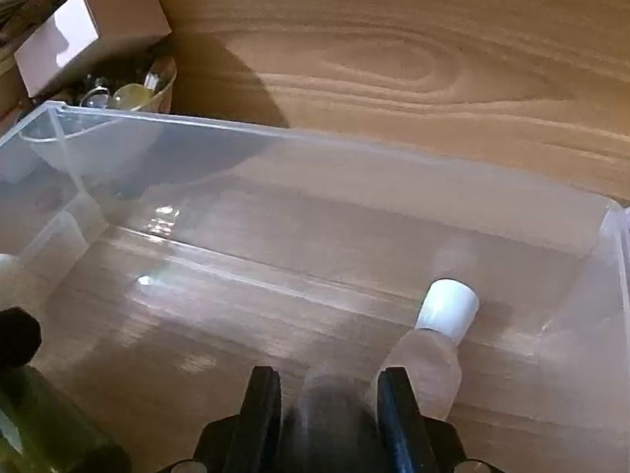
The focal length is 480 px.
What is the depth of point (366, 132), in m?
0.28
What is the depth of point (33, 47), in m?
0.22
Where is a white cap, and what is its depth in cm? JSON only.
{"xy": [449, 305], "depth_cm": 17.6}
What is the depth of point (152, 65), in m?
0.25
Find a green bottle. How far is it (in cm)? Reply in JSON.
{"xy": [25, 427], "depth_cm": 12.1}
